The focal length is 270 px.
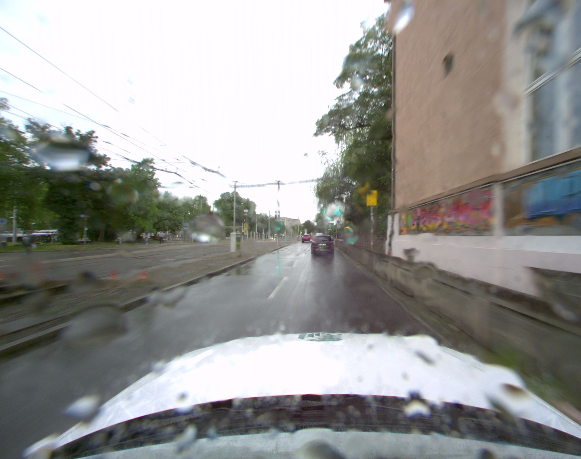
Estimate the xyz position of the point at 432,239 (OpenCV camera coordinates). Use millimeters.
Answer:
(5112, 343, 9044)

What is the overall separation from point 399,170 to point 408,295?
30.6ft

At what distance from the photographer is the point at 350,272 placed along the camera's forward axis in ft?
34.4

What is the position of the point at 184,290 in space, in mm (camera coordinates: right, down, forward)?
(-3005, 1729, 8025)

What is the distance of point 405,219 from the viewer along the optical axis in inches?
471

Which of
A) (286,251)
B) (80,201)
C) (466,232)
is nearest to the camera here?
(466,232)

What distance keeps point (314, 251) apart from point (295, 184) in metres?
10.1

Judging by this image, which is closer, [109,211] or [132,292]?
[132,292]

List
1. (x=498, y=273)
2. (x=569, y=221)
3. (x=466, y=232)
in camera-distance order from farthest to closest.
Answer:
(x=466, y=232) → (x=498, y=273) → (x=569, y=221)

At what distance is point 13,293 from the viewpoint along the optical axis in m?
8.23

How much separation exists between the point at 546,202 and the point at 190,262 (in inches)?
543

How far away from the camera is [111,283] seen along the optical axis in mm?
8760

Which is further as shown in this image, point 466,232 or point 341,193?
point 341,193

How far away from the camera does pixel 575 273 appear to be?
4017 mm

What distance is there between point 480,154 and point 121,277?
11237mm

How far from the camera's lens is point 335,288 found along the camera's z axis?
7336 mm

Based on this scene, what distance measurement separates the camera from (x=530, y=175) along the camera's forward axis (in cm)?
480

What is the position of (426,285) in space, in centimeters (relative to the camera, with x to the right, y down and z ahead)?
(258, 104, 477)

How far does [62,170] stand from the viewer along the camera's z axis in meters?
31.6

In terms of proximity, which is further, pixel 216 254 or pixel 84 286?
pixel 216 254

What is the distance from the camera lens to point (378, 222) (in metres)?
18.5

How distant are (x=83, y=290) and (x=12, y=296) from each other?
4.69 feet

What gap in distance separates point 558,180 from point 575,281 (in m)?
1.72
